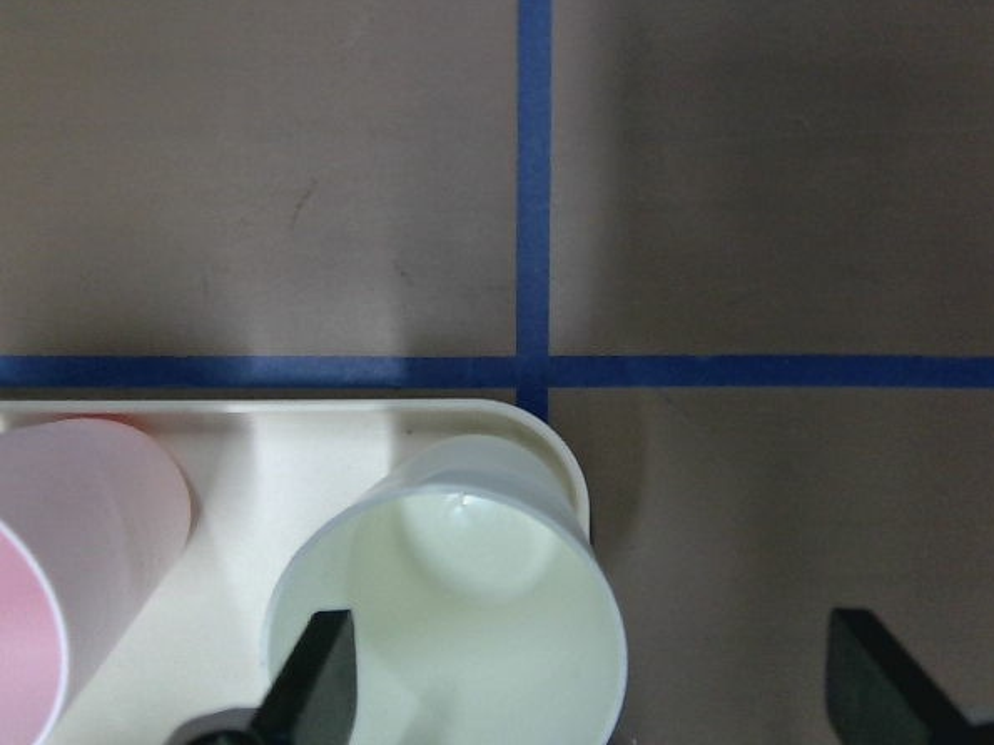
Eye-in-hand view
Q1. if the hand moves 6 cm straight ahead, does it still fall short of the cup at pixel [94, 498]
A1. no

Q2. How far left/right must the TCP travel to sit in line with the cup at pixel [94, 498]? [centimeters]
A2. 12.1 cm to the left

